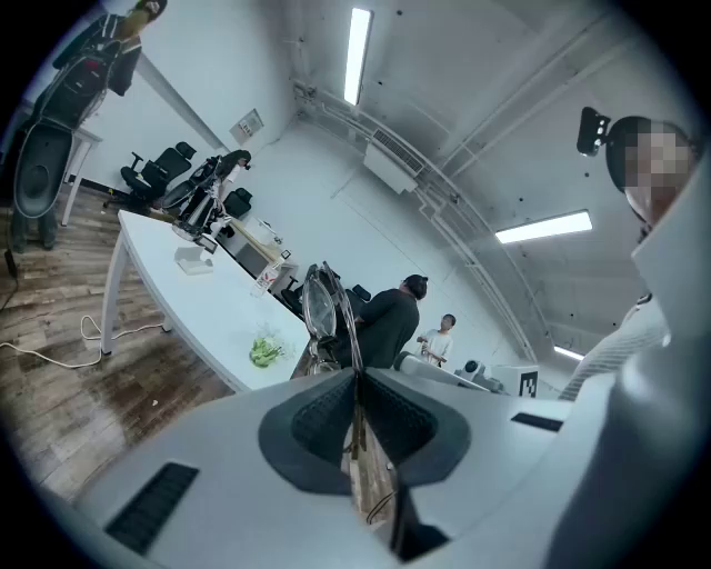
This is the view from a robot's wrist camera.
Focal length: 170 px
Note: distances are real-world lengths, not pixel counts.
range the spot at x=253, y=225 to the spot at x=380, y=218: 6.7 ft
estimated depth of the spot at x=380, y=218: 9.4 ft
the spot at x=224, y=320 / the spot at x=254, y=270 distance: 8.8 ft
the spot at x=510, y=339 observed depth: 10.9 ft
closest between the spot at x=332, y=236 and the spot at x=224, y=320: the spot at x=224, y=320
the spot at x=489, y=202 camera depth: 7.1 ft
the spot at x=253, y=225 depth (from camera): 5.8 ft
